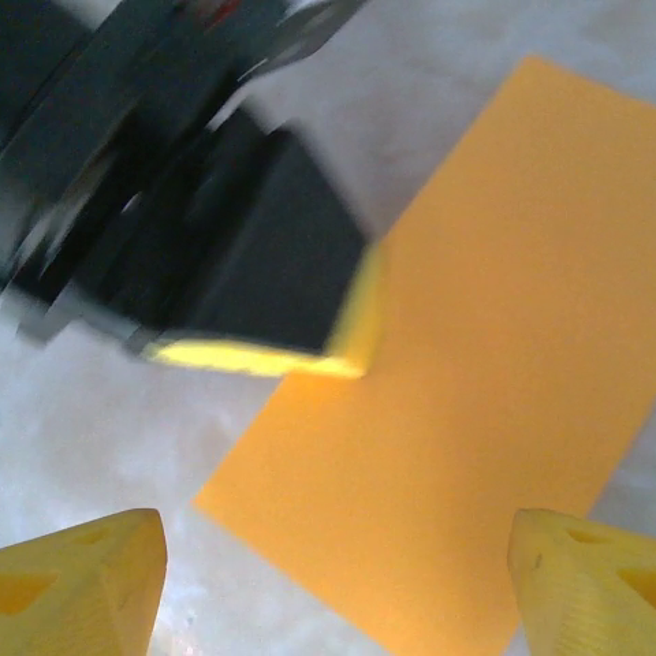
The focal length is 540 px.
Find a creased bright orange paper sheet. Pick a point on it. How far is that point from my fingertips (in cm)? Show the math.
Where the fingertips would meet: pixel (338, 536), depth: about 9.3 cm
Creased bright orange paper sheet: pixel (570, 246), depth: about 18.4 cm
Forward = object depth - fingertip depth = 18.4 - 9.3 = 9.1 cm
Right of the fingertips: about 8.0 cm
Down from the fingertips: about -6.5 cm
Distance = sqrt(forward^2 + right^2 + down^2) = sqrt(9.1^2 + 8.0^2 + (-6.5)^2) = 13.7 cm
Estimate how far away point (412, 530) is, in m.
0.168
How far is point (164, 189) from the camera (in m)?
0.115
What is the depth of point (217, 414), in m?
0.190
